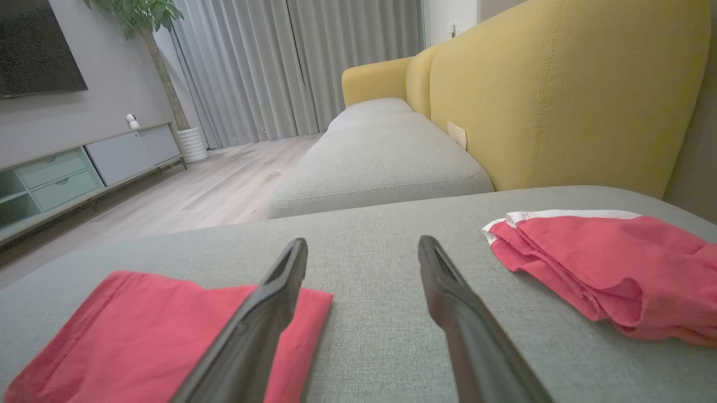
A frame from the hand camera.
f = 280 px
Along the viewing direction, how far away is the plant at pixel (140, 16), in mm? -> 2539
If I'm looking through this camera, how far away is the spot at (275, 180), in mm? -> 2011
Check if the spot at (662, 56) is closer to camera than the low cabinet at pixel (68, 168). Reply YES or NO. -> YES
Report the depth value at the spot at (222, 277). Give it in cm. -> 31.4
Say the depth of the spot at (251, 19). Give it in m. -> 3.189
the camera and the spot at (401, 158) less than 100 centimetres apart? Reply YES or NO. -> YES
